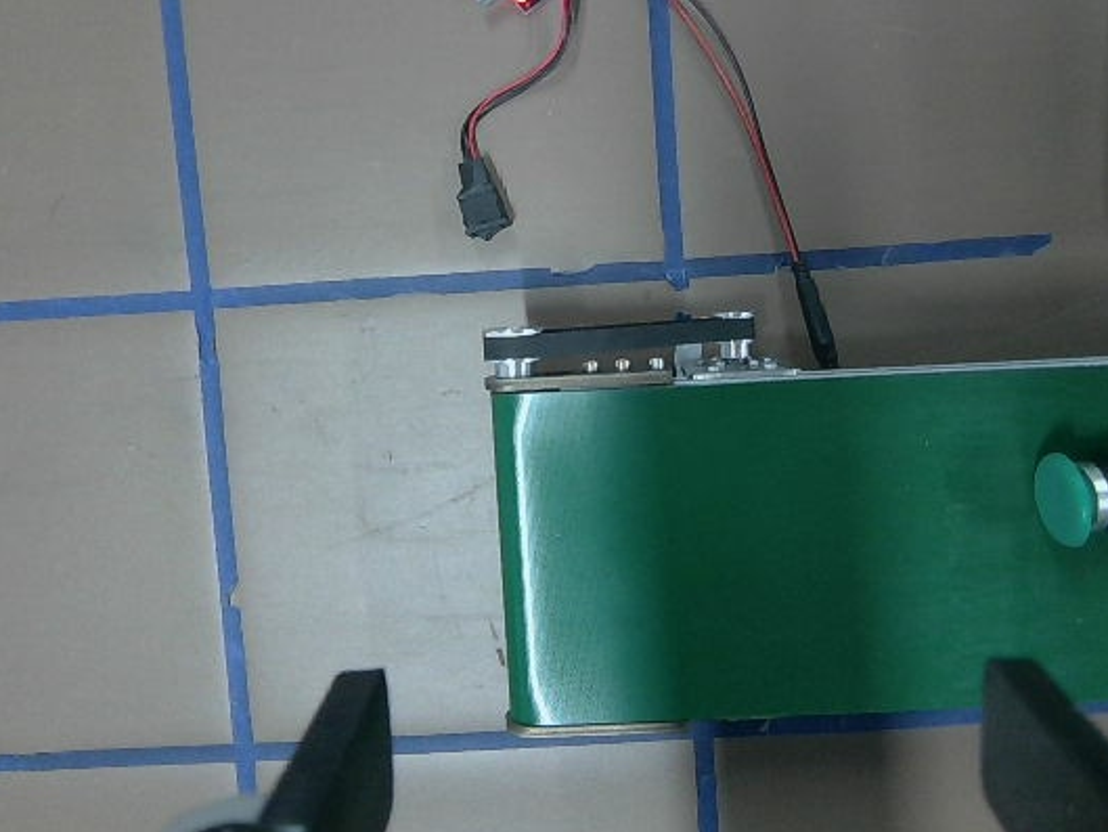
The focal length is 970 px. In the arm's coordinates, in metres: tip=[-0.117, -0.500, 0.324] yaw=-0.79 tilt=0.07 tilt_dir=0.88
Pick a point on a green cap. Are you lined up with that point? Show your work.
Green cap: at (1065, 495)
Spot straight below the gripper: (641, 446)
Gap right in the picture ≈ 0.174 m
Gap up in the picture ≈ -0.022 m
Picture right, in the arm's axes = (cos(yaw), sin(yaw)) = (cos(-0.79), sin(-0.79)) = (0.704, -0.710)
Picture up, in the arm's axes = (-sin(yaw), cos(yaw)) = (0.710, 0.704)
Move = gap right · picture right + gap up · picture up = 0.174 · (0.704, -0.710) + (-0.022) · (0.710, 0.704) = (0.107, -0.139) m
Target = tip + move = (-0.117, -0.500) + (0.107, -0.139) = (-0.010, -0.639) m
Distance to move = √(0.107² + (-0.139)²) = 0.175 m
Lined up (within 0.02 m)? 0.175 ≥ 0.02, so no
